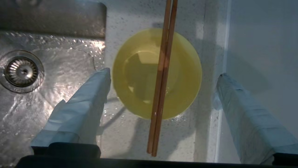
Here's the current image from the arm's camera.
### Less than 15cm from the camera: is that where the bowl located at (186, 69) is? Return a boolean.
False

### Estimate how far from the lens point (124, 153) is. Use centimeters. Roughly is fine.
Roughly 25cm from the viewpoint.

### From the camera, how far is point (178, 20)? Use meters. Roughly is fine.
0.24m from the camera.

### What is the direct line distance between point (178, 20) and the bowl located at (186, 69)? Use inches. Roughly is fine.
I get 3in.

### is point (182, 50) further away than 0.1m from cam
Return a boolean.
True

